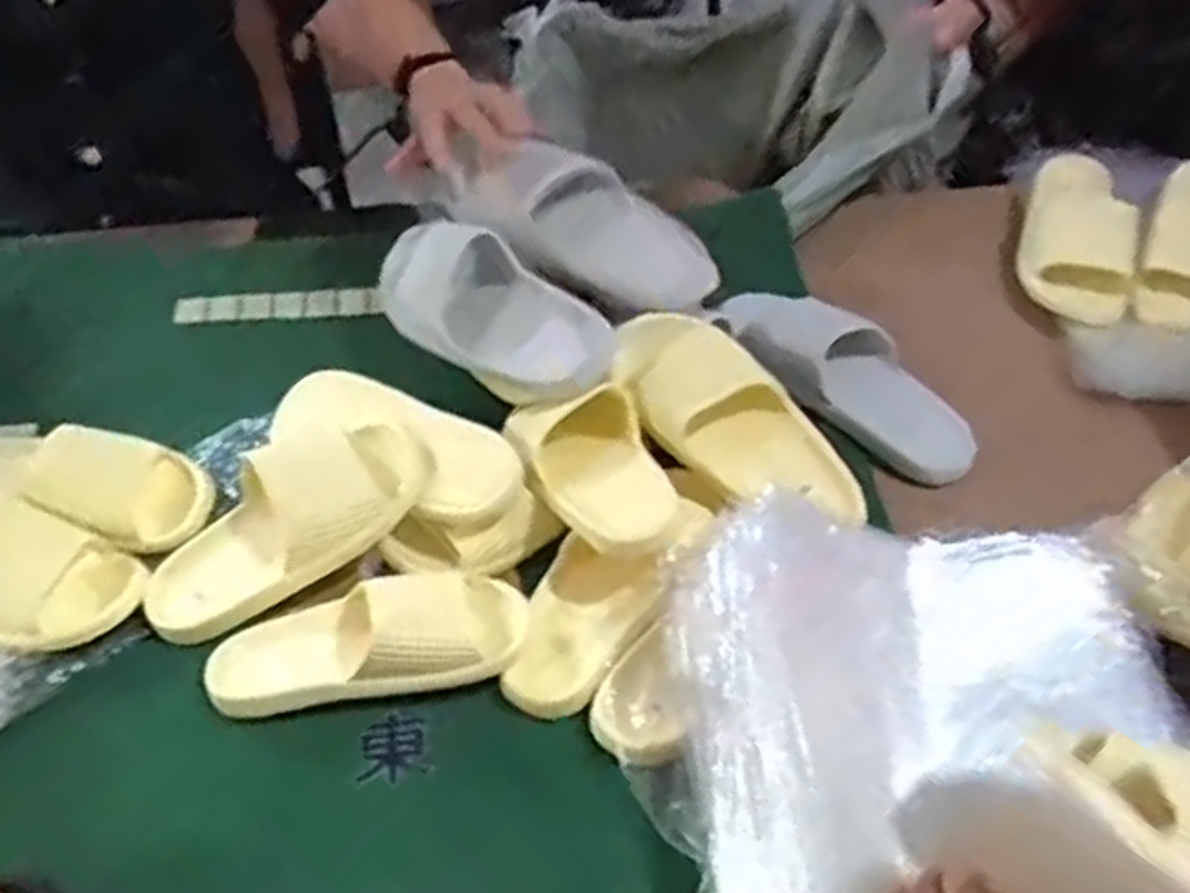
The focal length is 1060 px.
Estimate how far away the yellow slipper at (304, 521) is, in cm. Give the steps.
Opposite edges: (381, 423), (182, 645)
True size across the line of sight ≈ 23.1 cm
Apparent size = √((381 - 182)² + (645 - 423)²) = 298 px
Depth = focal length · true size / apparent size = 1060 · 23.1 / 298 = 82.2 cm
